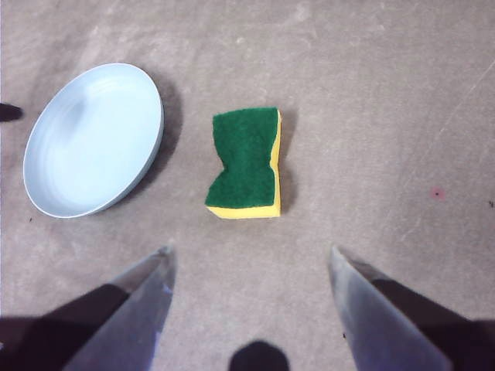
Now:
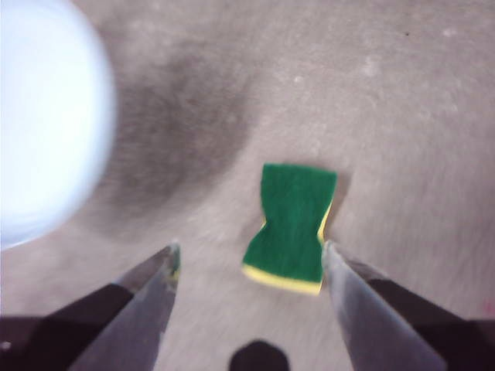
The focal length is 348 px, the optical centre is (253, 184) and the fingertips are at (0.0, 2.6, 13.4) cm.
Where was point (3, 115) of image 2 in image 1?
out of view
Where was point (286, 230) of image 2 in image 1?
[238, 166]
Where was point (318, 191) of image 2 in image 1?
[262, 126]
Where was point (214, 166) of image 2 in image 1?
[177, 134]
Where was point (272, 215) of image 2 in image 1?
[226, 157]
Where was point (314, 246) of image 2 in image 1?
[265, 173]
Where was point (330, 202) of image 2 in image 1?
[276, 134]
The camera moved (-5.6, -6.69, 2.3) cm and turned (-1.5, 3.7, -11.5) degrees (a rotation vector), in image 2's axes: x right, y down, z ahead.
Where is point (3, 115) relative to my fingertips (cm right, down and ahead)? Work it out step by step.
In image 1: out of view, so can't triangulate
Depth by eye ≈ 26.3 cm
Right of the camera = (x - centre x) × depth / focal length = (3 - 253) × 26.3 / 348 = -18.9 cm
Down from the camera = (y - centre y) × depth / focal length = (115 - 184) × 26.3 / 348 = -5.2 cm
Offset = (right, down, depth) - fingertips = (-18.9, -5.2, 26.3) - (0.0, 2.6, 13.4) = (-18.9, -7.8, 12.9) cm
Between the fingers? no
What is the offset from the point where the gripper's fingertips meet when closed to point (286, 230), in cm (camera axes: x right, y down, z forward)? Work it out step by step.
In image 1: (238, 166)
Lens distortion: small
Without the rotation = (238, 166) rotated by (1.5, -3.7, 11.5) degrees = (220, 152)
Parallax in y = 152 - 230 = -78 px
Pixels from centre = 152 - 184 = -32 px
Depth = (focal length × move down - pixels from centre × move ahead) / parallax = (348 × (-6.69) - (-32) × 2.3) / (-78) = (-2328.12 - (-73.6)) / (-78) = -2254.52 / (-78) = 28.9 cm
Right of the camera = (x - centre x) × depth / focal length = (286 - 253) × 28.9 / 348 = 2.7 cm
Down from the camera = (y - centre y) × depth / focal length = (230 - 184) × 28.9 / 348 = 3.8 cm
Offset = (right, down, depth) - fingertips = (2.7, 3.8, 28.9) - (0.0, 2.6, 13.4) = (2.7, 1.2, 15.5) cm
Between the fingers? no
